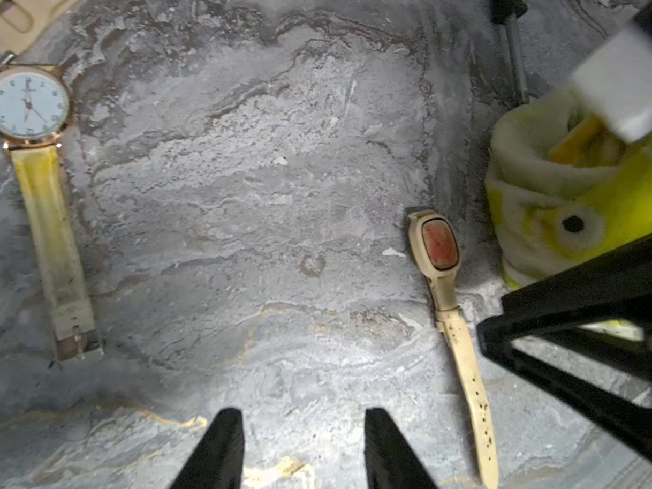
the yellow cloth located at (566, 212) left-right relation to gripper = right
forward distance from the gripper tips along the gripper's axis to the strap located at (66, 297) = 0.053 m
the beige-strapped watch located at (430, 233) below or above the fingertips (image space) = above
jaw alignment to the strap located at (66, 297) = left: 0.095 m, up: 0.001 m
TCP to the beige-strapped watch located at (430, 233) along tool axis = 0.121 m
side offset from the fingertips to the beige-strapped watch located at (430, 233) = right: 0.071 m
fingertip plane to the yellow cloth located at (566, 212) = 0.115 m
